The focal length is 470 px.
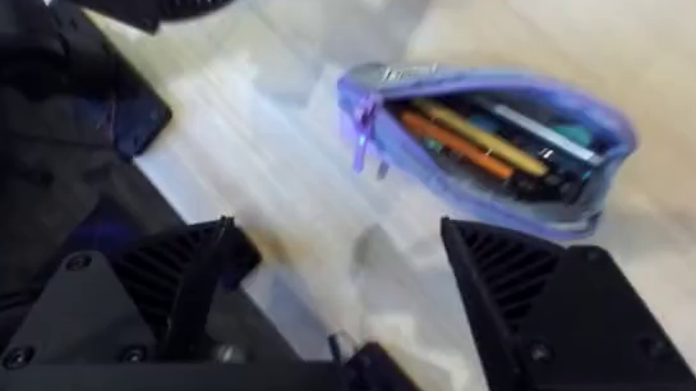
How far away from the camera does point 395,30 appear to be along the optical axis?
41.2 centimetres

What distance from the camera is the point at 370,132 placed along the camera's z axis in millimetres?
337

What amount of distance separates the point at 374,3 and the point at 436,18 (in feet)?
0.19

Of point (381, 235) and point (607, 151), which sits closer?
point (607, 151)

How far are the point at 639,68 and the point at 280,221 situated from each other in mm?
324

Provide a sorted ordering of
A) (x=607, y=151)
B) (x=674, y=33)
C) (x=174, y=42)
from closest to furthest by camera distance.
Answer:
(x=607, y=151), (x=674, y=33), (x=174, y=42)

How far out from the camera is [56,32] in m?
0.40

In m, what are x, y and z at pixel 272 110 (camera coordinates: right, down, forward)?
(-0.073, -0.082, 0.446)

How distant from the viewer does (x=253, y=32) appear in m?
0.45

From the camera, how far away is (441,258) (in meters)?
0.41

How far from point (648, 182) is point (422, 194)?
0.17 meters

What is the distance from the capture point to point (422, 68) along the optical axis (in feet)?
1.19

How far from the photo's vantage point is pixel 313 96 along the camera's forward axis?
434mm

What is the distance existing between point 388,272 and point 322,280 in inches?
2.50

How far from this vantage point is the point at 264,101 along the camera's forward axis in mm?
448

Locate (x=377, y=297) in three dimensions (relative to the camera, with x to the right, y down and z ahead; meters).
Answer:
(0.026, 0.091, 0.423)

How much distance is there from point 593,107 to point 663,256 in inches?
6.20

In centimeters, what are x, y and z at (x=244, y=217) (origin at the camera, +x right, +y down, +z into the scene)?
(-10.2, 2.2, 45.7)

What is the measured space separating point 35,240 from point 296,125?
1.65m

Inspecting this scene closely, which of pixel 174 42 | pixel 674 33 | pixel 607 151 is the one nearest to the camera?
pixel 607 151

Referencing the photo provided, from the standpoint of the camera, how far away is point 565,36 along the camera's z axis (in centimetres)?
37.6

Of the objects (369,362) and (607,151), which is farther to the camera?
(369,362)
